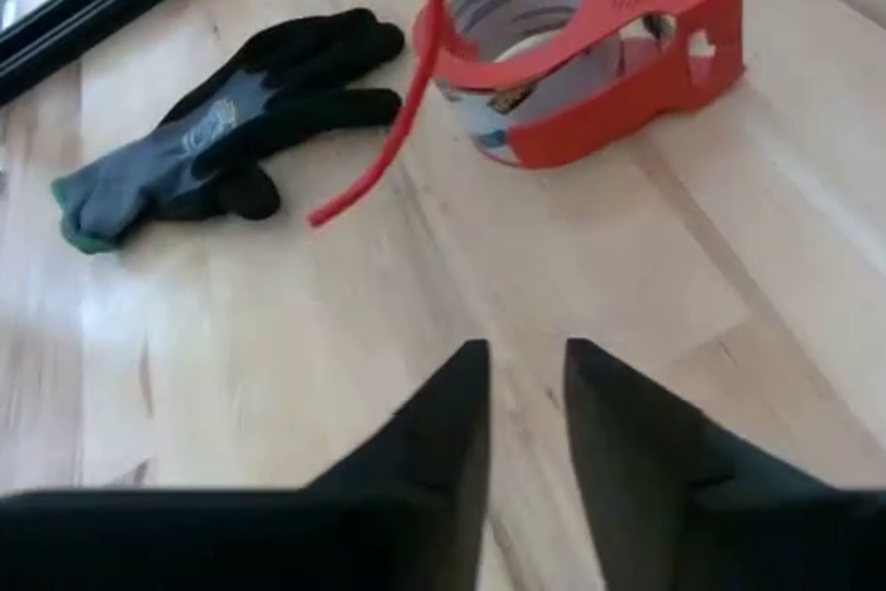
<question>how much to nudge the hand left or right for the red tape dispenser at column 600, row 52</question>
<answer>right: 3.8 cm</answer>
<question>How much more must the gripper move forward for its fingers to be level with the red tape dispenser at column 600, row 52?</question>
<answer>approximately 14.8 cm</answer>
<question>What's the vertical misalignment between the gripper heading and the red tape dispenser at column 600, row 52, seen in the wrist cam?</question>
<answer>up: 4.9 cm</answer>
